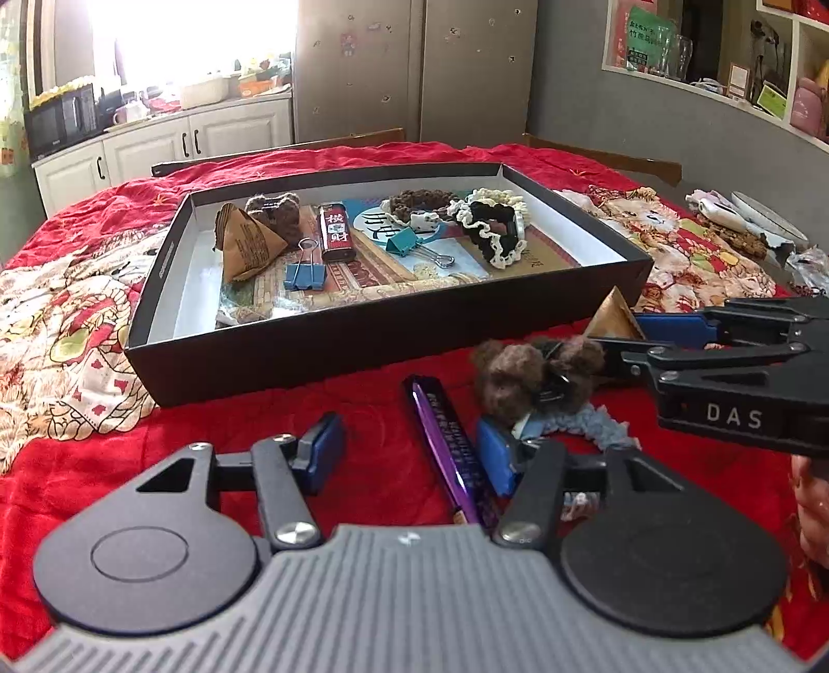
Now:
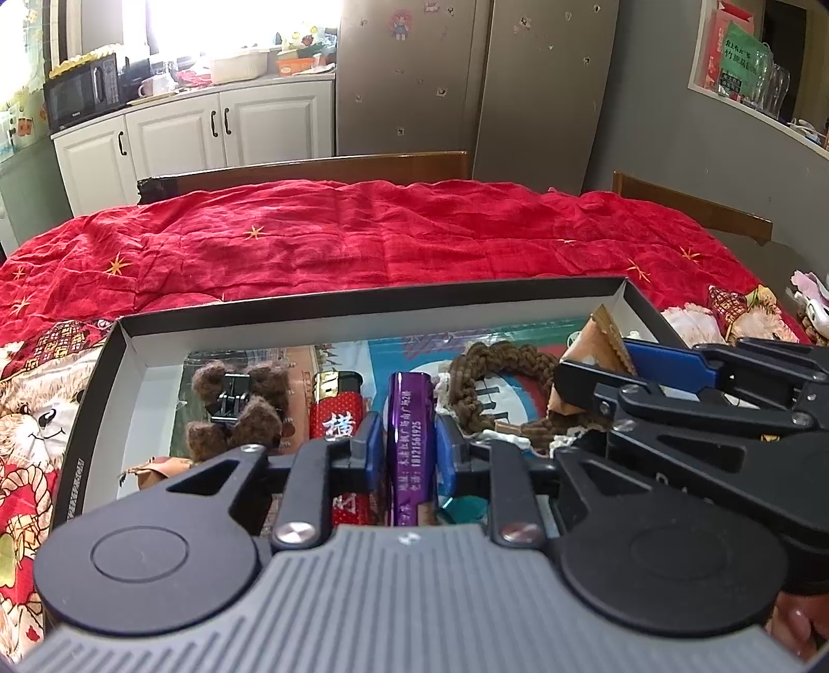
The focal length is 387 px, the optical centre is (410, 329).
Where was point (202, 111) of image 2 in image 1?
[173, 134]
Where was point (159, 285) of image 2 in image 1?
hidden
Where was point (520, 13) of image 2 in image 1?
[449, 24]
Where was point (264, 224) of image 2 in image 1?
[264, 171]
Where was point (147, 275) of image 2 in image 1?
hidden
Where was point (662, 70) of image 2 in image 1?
[579, 58]
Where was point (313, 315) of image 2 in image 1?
[310, 185]
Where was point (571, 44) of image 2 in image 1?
[496, 46]
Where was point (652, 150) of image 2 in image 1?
[576, 129]
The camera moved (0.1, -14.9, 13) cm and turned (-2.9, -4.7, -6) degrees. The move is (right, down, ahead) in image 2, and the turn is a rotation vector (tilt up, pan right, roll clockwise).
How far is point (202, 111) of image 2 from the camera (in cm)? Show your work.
Match in image 1: (173, 134)
Lens distortion: too large to triangulate
Estimated depth ≈ 118.9 cm
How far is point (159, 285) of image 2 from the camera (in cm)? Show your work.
Match in image 1: hidden, so can't triangulate
Estimated depth ≈ 25.2 cm
